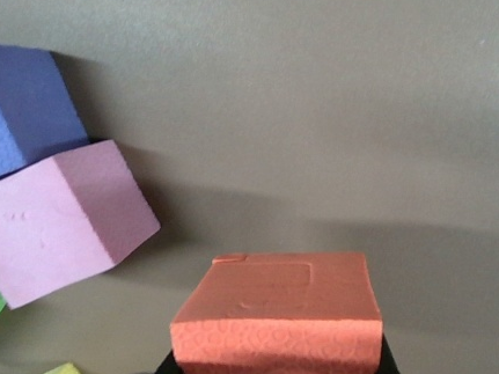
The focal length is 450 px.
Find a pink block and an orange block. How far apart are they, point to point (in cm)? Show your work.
Pink block: pixel (45, 228), depth ≈ 21.3 cm
Orange block: pixel (277, 332), depth ≈ 12.5 cm
Offset in the image plane ≈ 12.0 cm
Depth offset = 21.3 - 12.5 = 8.8 cm
Distance = √(offset in the image plane² + depth offset²) = √(12.0² + 8.8²) = 14.9 cm
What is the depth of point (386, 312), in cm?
28.0
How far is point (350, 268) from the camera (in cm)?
16.6
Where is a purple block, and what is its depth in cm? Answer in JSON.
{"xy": [6, 110], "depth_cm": 20.3}
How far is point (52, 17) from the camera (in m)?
0.244
